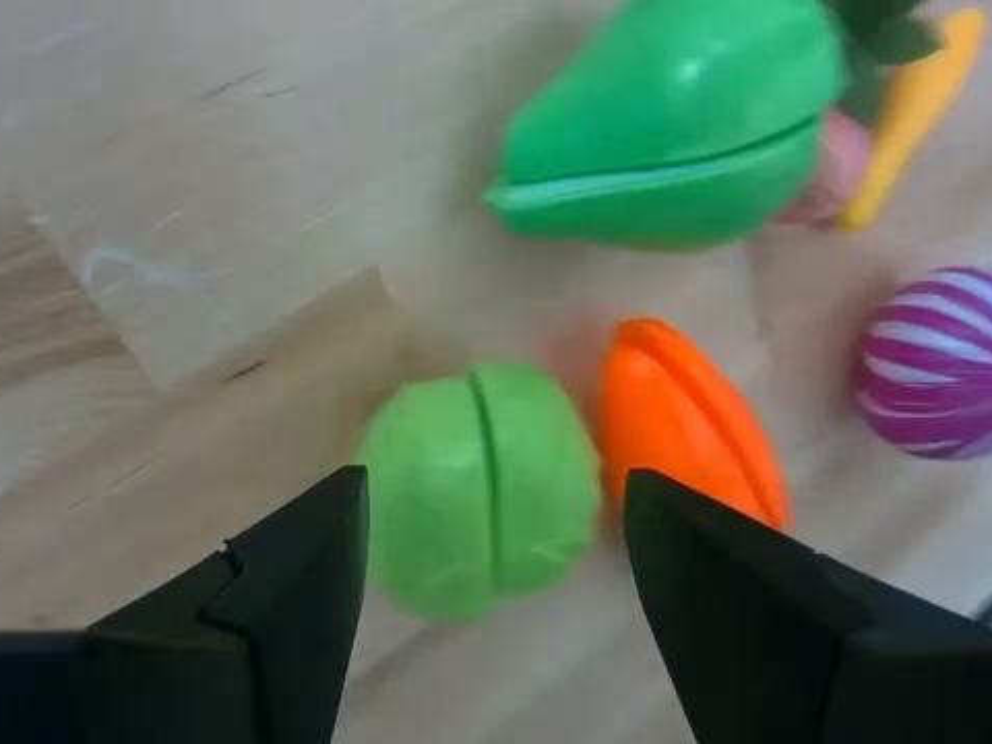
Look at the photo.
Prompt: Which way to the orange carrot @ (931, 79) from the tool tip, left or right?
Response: right

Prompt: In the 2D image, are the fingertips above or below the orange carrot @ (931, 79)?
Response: below

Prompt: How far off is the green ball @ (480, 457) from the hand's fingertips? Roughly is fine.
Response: approx. 1 cm

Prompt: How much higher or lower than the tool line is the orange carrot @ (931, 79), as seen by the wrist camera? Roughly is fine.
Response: up by 7 cm

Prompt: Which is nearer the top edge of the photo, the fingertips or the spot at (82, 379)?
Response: the spot at (82, 379)

